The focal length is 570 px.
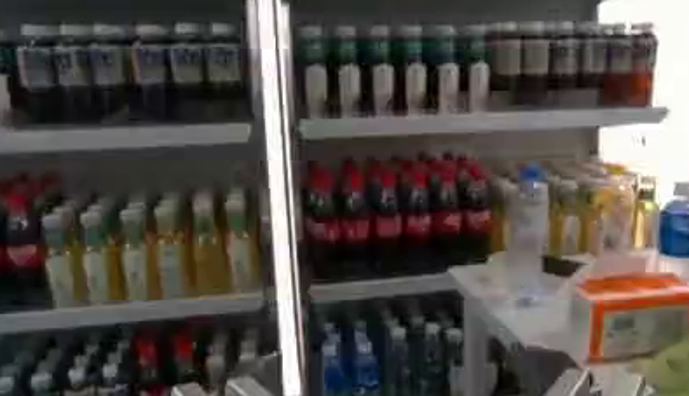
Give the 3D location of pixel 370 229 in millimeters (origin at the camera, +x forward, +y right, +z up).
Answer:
(1288, 61, -72)

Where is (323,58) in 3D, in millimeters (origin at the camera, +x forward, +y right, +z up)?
(1252, -42, 296)

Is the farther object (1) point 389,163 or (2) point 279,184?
(1) point 389,163

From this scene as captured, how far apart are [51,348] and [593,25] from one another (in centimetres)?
149.4

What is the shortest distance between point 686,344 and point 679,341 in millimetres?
57

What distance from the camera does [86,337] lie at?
4.603 feet

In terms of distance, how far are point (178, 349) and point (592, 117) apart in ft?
3.585

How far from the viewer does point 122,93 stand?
1.203 metres

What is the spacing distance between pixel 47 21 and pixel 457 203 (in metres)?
1.078

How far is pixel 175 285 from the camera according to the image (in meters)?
1.216

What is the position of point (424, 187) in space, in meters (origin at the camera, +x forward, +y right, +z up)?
(1.293, 0.184, 0.022)

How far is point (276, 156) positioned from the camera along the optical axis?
1.078m

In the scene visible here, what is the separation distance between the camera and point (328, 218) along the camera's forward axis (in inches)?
49.37

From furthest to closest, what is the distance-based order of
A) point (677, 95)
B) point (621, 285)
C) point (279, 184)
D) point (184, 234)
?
point (677, 95)
point (184, 234)
point (279, 184)
point (621, 285)

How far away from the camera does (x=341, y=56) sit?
4.088 ft

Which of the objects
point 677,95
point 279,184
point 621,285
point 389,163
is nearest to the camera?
point 621,285

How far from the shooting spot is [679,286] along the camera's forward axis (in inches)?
27.83

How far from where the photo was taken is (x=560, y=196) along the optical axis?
133.8 cm

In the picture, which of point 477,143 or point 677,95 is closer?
point 477,143

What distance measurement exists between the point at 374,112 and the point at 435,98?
0.487 ft

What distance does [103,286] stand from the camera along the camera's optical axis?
1.194 m

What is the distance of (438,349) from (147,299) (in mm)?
659

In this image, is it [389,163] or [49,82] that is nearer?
[49,82]
